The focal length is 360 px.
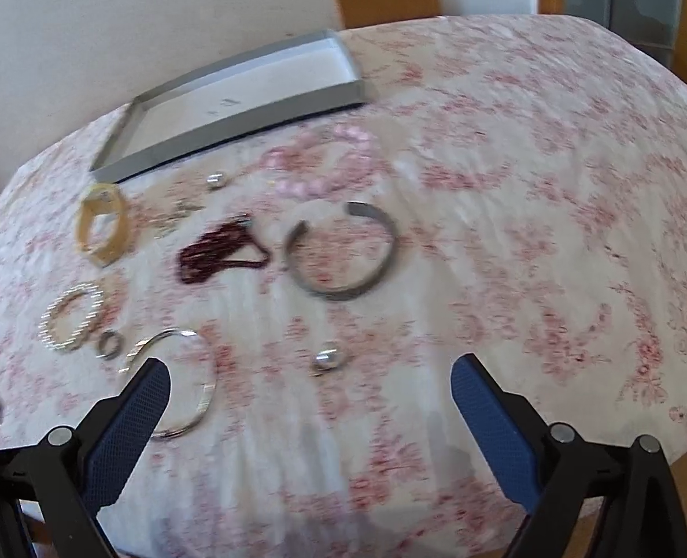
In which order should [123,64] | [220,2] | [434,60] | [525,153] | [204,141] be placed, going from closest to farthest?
[525,153], [204,141], [434,60], [220,2], [123,64]

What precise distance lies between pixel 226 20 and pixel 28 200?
42.0cm

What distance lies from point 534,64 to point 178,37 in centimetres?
50.8

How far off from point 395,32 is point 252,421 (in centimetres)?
49.2

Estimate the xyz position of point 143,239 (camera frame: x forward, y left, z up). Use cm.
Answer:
(25.6, 16.2, 3.1)

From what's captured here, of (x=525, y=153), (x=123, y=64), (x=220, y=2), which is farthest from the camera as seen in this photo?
(x=123, y=64)

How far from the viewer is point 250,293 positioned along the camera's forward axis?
0.685 feet

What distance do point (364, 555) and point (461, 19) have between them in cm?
60.9

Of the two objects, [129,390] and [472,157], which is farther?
[472,157]

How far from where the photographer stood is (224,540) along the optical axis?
131 millimetres

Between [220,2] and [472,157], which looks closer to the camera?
[472,157]

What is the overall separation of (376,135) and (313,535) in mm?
274

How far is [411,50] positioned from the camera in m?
0.361

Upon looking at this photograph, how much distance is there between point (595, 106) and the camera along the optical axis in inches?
10.03

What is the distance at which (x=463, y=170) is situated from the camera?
233 millimetres

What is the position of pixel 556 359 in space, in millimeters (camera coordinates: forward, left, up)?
(154, -108, -41)

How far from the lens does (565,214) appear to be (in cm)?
19.8

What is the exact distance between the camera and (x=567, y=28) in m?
0.375

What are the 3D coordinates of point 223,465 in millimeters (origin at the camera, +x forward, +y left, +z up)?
(154, 58, -95)

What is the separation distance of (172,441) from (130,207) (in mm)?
225

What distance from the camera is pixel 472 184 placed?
0.225 meters

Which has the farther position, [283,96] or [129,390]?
[283,96]

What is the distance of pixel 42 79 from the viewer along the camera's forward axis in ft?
1.265
